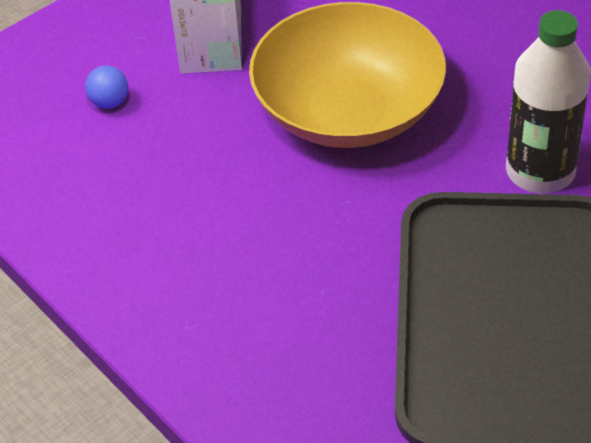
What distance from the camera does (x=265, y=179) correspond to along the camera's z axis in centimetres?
126.2

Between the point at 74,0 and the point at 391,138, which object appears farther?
the point at 74,0

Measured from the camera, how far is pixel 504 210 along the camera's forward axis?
48.06 inches

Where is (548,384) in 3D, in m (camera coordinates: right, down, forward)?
(0.196, 0.126, 1.102)

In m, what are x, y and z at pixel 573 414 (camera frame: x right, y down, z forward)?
(0.212, 0.147, 1.082)

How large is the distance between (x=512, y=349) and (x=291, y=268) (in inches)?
7.82

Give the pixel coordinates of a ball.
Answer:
[106, 87]

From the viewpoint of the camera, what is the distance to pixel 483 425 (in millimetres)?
1079

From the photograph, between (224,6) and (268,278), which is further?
(224,6)

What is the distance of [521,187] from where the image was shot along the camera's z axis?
4.072 feet

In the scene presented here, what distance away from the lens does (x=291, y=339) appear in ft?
3.757

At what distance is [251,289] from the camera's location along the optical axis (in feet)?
3.874

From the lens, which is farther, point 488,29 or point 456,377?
point 488,29

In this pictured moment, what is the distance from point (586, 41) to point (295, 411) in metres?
0.498

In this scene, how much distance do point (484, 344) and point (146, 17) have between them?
510mm

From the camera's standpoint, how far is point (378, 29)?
1.337m

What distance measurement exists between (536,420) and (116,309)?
13.86 inches

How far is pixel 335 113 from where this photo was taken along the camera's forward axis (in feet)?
4.286
